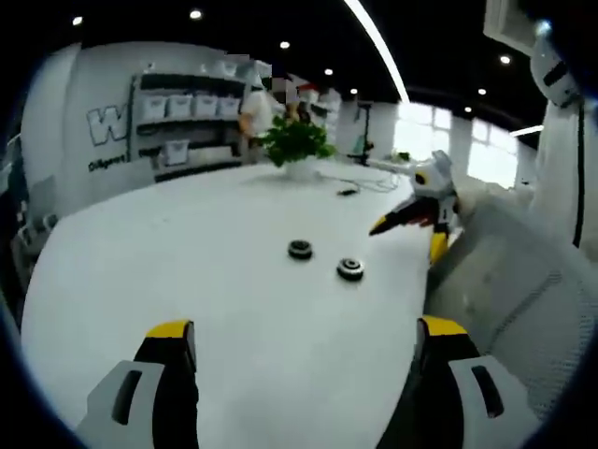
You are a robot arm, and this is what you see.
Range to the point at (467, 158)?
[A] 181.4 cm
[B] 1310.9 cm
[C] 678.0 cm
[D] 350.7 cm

[D] 350.7 cm

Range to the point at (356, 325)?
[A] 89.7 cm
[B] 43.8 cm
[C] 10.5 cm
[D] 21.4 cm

[D] 21.4 cm

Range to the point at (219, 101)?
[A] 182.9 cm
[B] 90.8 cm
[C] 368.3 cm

[A] 182.9 cm

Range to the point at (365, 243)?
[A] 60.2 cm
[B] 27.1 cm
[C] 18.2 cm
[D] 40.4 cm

[D] 40.4 cm

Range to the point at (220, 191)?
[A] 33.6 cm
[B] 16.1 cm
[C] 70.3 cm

[C] 70.3 cm

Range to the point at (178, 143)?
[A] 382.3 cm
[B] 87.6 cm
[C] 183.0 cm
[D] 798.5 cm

[C] 183.0 cm

